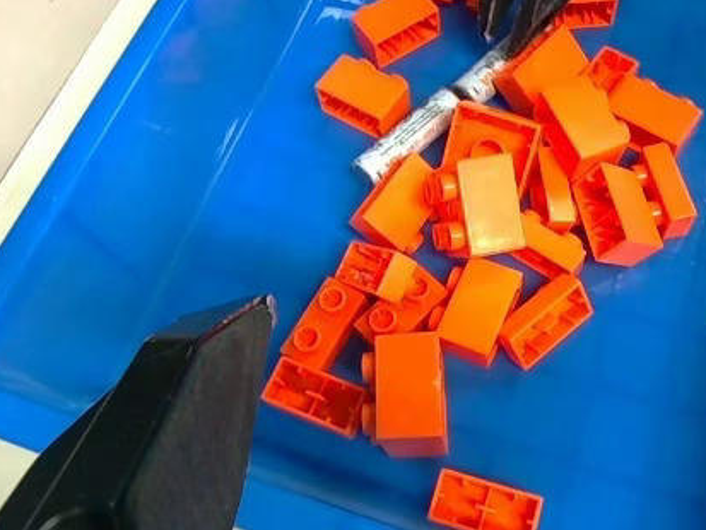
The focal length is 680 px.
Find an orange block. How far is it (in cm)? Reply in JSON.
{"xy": [394, 26], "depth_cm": 25.8}
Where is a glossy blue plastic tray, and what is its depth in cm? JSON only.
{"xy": [202, 188], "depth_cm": 24.2}
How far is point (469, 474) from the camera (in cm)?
20.0
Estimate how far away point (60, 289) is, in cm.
18.9
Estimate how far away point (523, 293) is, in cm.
21.7
